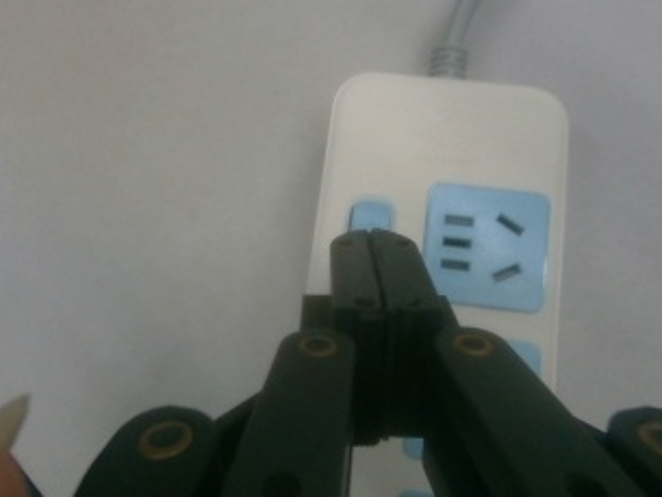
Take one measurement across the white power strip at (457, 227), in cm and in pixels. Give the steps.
Physical size ≈ 7.0 cm
Endpoints: (317, 211), (561, 240)
Size in pixels = √((561 − 317)² + (240 − 211)²) = 246 px
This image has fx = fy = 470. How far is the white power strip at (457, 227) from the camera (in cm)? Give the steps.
Depth = focal length × physical size ÷ size in pixels = 470 × 7.0 ÷ 246 = 13.4 cm
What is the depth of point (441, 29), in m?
0.177
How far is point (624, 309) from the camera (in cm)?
15.7
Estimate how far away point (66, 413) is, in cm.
16.2
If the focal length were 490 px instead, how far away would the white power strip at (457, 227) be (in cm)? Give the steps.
Depth = focal length × physical size ÷ size in pixels = 490 × 7.0 ÷ 246 = 13.9 cm
